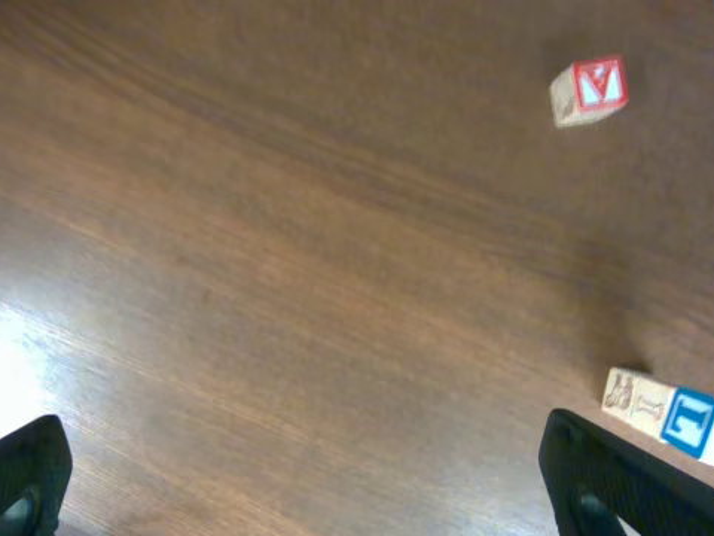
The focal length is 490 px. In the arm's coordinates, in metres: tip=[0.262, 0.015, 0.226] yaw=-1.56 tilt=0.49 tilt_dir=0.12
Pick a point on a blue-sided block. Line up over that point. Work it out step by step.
Blue-sided block: pixel (692, 414)
Going straight down, the gripper lands at: (326, 331)
Gap right in the image ≈ 0.189 m
Gap up in the image ≈ -0.033 m
Image right, in the arm's axes = (cos(yaw), sin(yaw)) = (cos(-1.56), sin(-1.56)) = (0.011, -1.000)
Image up, in the arm's axes = (-sin(yaw), cos(yaw)) = (1.000, 0.011)
Move = gap right · image right + gap up · image up = 0.189 · (0.011, -1.000) + (-0.033) · (1.000, 0.011) = (-0.031, -0.189) m
Target = tip + move = (0.262, 0.015) + (-0.031, -0.189) = (0.231, -0.174) m
Distance to move = √((-0.031)² + (-0.189)²) = 0.192 m
Lined up to begin with (within 0.02 m)? 0.192 ≥ 0.02, so no
